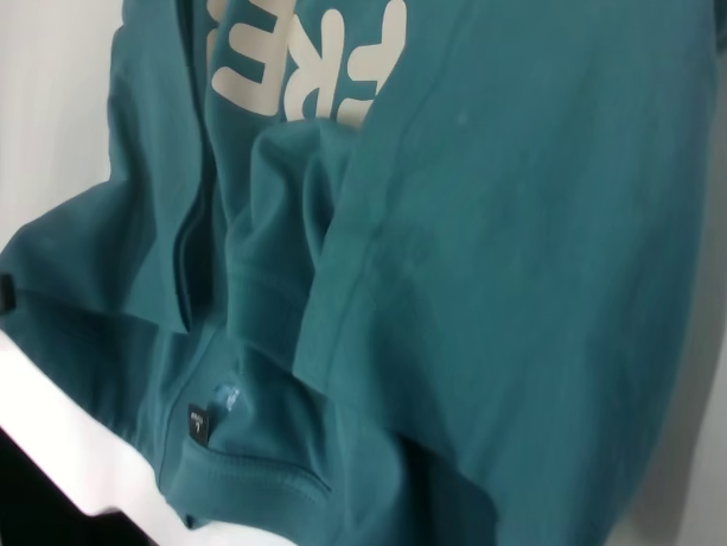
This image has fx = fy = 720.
depth separation the spot at pixel <718, 217> to the spot at pixel <311, 45>: 0.116m
depth separation the spot at pixel <463, 292> to the spot at pixel <240, 387>: 0.062m
depth separation the shirt at <548, 228> to the spot at pixel <95, 341>: 0.223m
